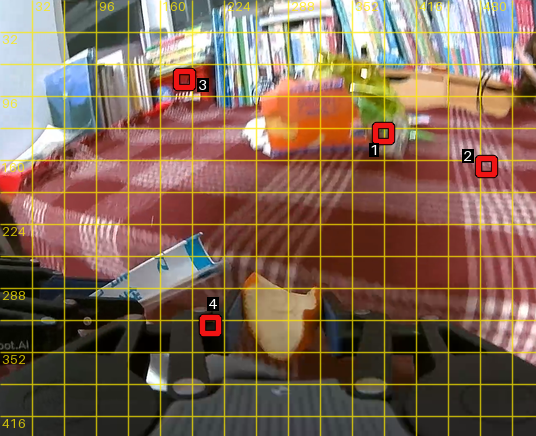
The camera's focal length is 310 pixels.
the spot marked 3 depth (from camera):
81.9 centimetres.
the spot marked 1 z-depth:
35.7 centimetres.
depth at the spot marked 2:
30.8 centimetres.
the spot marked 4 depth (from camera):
9.2 centimetres.
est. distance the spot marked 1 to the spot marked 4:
33.9 centimetres.
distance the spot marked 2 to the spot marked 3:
79.4 centimetres.
